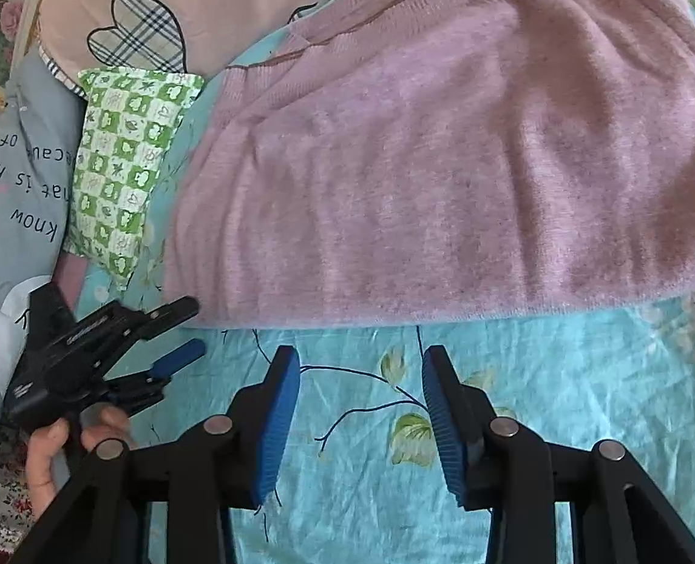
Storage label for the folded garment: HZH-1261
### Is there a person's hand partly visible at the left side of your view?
Yes, there is.

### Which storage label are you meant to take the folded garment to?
The garment should go to the place labelled HZH-1261.

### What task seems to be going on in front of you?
A knitted garment laid out on a bed seems to be getting folded or straightened with grippers.

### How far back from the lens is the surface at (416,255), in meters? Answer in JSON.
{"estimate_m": 0.206}

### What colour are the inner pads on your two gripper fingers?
Blue

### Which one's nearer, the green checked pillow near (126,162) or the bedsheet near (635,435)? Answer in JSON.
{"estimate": "bedsheet"}

